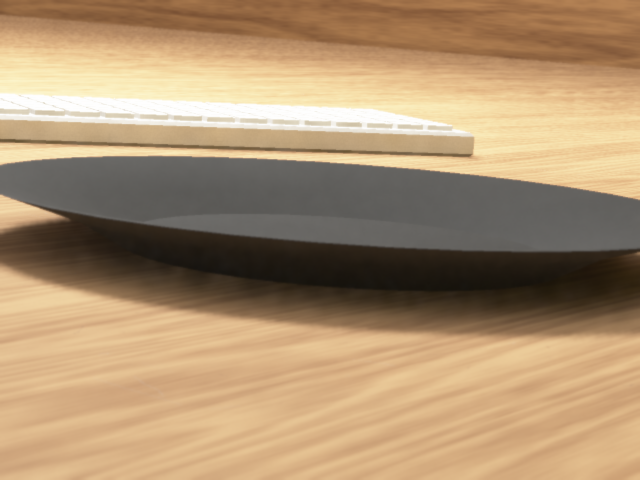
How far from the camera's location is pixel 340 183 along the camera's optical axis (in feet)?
2.410

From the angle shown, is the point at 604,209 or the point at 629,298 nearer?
the point at 629,298

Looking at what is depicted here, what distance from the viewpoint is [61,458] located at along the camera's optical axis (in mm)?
342

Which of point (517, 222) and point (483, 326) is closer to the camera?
point (483, 326)

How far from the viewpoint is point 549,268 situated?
0.571 meters

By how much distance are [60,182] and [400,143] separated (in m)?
0.412

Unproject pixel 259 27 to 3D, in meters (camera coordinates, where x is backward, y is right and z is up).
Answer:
(-3.397, -0.110, 0.385)

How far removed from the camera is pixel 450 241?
0.658 meters

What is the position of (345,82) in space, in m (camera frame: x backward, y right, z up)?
(-1.873, 0.025, 0.157)

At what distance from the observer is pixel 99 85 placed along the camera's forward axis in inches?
60.19

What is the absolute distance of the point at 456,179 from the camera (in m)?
0.739

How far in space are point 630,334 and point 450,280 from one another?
65mm

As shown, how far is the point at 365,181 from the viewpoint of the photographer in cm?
73.8

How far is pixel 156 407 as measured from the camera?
388 millimetres

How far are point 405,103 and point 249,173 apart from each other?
0.851 meters

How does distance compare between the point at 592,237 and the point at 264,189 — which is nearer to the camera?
the point at 592,237

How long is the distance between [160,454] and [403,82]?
162.9cm
